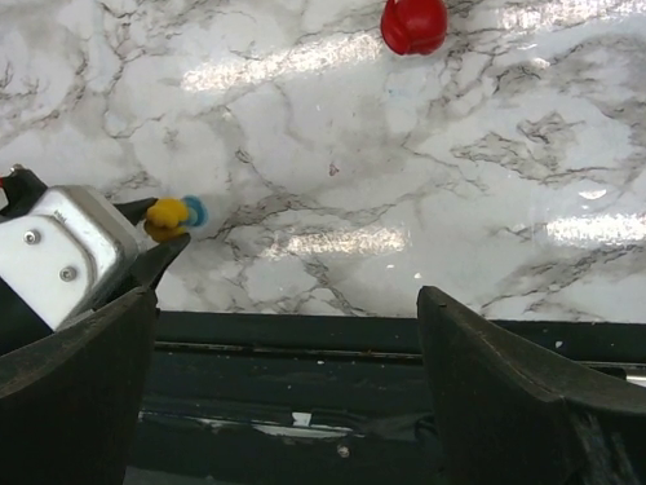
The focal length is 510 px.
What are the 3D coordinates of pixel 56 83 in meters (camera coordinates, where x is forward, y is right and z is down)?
(0.401, -0.218, -0.130)

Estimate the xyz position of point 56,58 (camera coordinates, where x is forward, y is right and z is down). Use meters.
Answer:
(0.395, -0.215, -0.148)

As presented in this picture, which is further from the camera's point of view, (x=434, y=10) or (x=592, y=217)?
(x=592, y=217)

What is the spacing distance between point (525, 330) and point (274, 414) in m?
0.210

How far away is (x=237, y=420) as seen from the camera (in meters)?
0.435

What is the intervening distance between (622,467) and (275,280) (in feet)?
1.115

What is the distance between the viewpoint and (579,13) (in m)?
0.287

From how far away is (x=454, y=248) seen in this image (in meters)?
0.343

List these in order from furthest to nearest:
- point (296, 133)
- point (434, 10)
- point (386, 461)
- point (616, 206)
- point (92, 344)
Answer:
point (386, 461) → point (296, 133) → point (616, 206) → point (434, 10) → point (92, 344)

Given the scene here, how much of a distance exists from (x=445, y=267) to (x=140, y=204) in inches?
8.29

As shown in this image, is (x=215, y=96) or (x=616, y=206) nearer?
(x=616, y=206)

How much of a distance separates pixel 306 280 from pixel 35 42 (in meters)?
0.292

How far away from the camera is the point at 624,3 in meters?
0.280

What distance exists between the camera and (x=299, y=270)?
0.381 metres

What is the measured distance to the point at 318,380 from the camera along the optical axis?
0.403 meters

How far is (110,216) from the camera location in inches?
8.16

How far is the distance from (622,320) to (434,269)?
11.9 cm

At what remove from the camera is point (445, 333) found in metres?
0.121

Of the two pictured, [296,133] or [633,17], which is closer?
[633,17]

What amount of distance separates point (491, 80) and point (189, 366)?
327 millimetres

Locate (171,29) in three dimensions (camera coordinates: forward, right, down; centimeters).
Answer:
(36.0, -11.0, -15.5)

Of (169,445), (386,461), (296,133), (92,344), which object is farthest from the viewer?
(169,445)

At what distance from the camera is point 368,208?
1.158 feet
